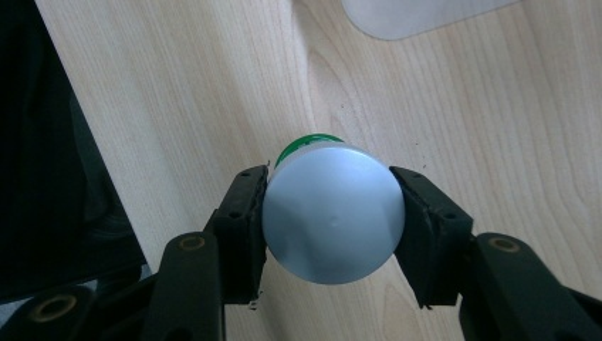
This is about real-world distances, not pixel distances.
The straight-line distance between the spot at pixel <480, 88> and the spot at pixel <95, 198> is 12.3 in.
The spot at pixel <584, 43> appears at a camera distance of 7.1 in.
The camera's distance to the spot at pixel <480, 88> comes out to 7.2 in.
